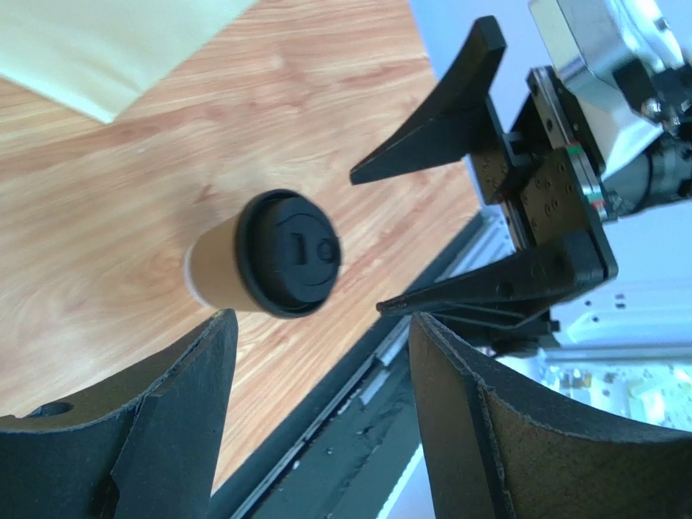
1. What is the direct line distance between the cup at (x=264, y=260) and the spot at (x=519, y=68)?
Around 24 inches.
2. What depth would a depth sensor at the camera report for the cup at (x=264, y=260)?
Around 12 inches.
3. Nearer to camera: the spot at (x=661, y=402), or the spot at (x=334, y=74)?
The spot at (x=334, y=74).
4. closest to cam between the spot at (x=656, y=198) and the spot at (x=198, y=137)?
The spot at (x=656, y=198).
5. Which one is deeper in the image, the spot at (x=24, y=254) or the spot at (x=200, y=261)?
The spot at (x=200, y=261).
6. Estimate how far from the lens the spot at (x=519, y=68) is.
Around 29 inches.
